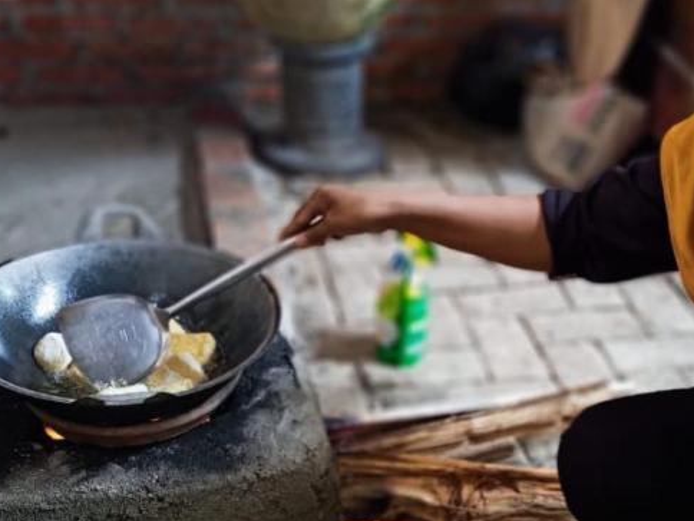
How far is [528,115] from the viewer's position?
5438 mm

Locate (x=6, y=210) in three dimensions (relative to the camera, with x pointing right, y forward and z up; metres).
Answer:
(-1.15, 4.51, 0.16)

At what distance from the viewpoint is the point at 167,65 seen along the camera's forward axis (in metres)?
5.53

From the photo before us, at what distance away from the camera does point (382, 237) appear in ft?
15.7

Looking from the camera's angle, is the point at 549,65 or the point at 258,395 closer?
the point at 258,395

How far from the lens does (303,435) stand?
8.92ft

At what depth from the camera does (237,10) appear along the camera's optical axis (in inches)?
216

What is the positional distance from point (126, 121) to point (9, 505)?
117 inches

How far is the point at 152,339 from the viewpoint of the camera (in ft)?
8.98

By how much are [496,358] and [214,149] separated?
5.32 feet

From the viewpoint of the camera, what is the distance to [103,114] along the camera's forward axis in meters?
5.41

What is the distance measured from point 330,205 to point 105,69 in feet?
9.74

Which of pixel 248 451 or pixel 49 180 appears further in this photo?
pixel 49 180

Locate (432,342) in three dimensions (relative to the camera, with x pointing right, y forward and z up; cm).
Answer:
(28, 411, -27)

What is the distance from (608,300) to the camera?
4.39 meters

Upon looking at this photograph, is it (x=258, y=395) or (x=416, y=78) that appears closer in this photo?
(x=258, y=395)

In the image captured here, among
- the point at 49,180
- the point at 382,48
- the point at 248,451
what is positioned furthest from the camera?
the point at 382,48

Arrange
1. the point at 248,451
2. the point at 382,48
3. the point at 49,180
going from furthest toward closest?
1. the point at 382,48
2. the point at 49,180
3. the point at 248,451

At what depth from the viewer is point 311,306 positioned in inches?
170

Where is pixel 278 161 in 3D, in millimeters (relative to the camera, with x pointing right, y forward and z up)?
(-267, 5213, 392)

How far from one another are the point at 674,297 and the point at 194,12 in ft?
7.77

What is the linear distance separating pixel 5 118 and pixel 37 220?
98 centimetres

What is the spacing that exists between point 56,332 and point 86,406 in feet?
1.00
